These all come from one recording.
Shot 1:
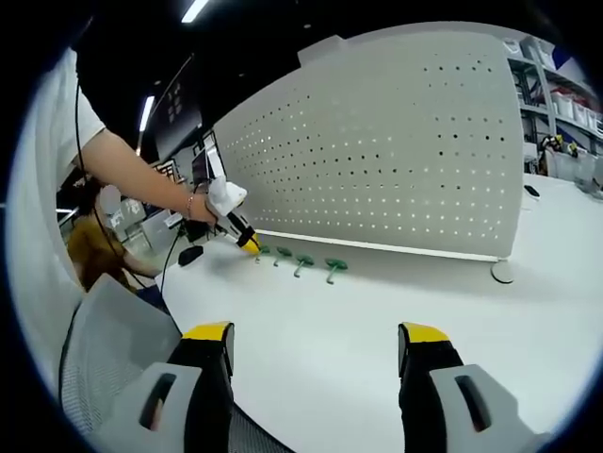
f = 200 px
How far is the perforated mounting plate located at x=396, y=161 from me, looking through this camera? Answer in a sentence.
The perforated mounting plate located at x=396, y=161 sits 27.9 cm from the camera.
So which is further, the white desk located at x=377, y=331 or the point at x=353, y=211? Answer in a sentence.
Given the white desk located at x=377, y=331 and the point at x=353, y=211, the farther one from the lens is the point at x=353, y=211.
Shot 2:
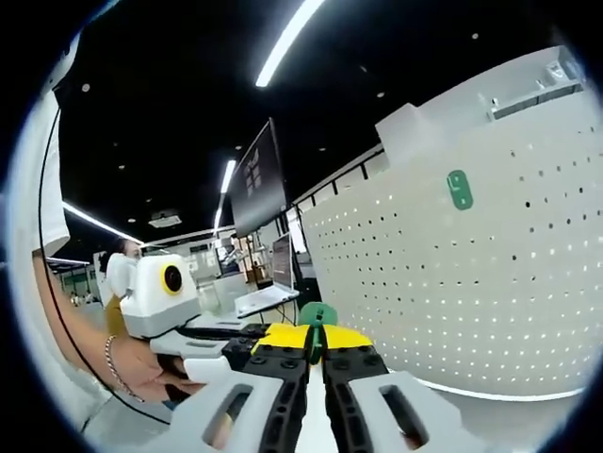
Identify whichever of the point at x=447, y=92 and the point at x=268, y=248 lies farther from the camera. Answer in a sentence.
For the point at x=447, y=92 versus the point at x=268, y=248, the deeper object is the point at x=268, y=248.
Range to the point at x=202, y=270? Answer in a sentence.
The camera is separated from the point at x=202, y=270 by 501.3 cm.
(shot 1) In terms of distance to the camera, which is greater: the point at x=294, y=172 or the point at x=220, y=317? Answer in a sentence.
Of the two, the point at x=294, y=172 and the point at x=220, y=317, the farther is the point at x=294, y=172.
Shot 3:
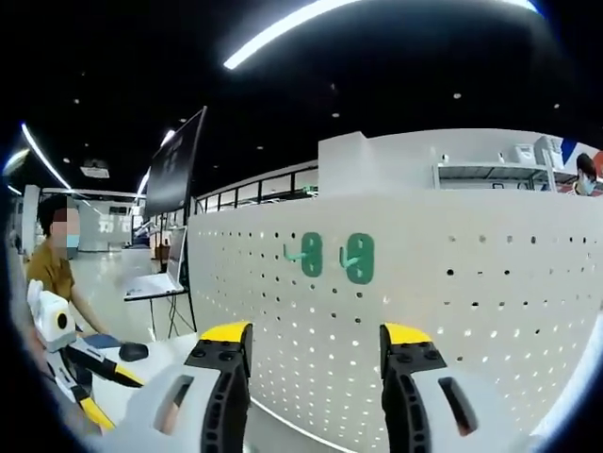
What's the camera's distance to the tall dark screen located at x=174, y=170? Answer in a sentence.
As far as I can tell, the tall dark screen located at x=174, y=170 is 58.0 cm from the camera.
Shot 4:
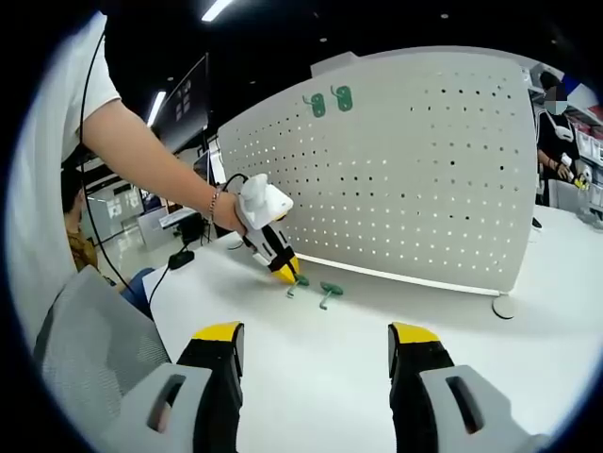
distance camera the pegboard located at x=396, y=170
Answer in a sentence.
In camera coordinates, the pegboard located at x=396, y=170 has a depth of 26.8 cm.
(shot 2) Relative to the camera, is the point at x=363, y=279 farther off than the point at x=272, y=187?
No.
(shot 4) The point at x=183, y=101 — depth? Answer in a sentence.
Looking through the camera, the point at x=183, y=101 is about 61.4 cm away.
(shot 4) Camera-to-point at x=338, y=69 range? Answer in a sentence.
The point at x=338, y=69 sits 24.5 cm from the camera.
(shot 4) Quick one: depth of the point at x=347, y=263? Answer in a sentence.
Along the camera's viewing axis, the point at x=347, y=263 is 39.0 cm out.
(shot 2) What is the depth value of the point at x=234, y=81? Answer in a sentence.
The point at x=234, y=81 appears at a camera distance of 155.3 cm.
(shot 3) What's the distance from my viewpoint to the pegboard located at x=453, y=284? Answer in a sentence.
Seen from the camera, the pegboard located at x=453, y=284 lies at a depth of 12.3 cm.
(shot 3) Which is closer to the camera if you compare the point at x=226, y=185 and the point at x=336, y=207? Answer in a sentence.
The point at x=226, y=185 and the point at x=336, y=207 differ in depth, and the closer of them is the point at x=336, y=207.
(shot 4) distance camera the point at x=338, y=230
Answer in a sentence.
The picture puts the point at x=338, y=230 at a depth of 37.5 cm.
